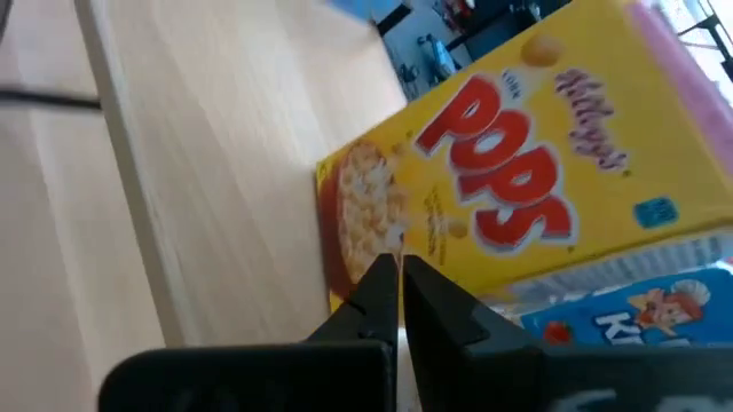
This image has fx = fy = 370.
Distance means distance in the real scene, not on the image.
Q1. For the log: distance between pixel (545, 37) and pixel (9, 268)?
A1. They're about 26.4 cm apart.

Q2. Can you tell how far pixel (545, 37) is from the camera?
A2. Roughly 11.6 cm from the viewpoint.

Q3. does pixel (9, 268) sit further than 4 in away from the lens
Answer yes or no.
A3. yes

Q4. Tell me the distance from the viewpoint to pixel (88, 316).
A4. The depth is 20.4 cm.

